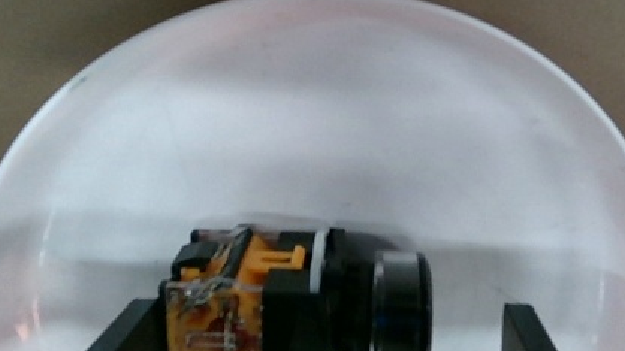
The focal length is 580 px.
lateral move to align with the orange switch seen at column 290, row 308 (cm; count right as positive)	-1.0
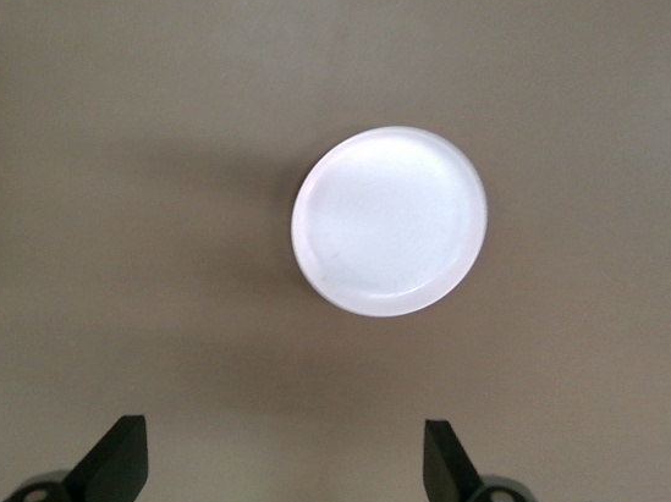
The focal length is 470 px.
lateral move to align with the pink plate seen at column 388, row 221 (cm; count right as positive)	8.0
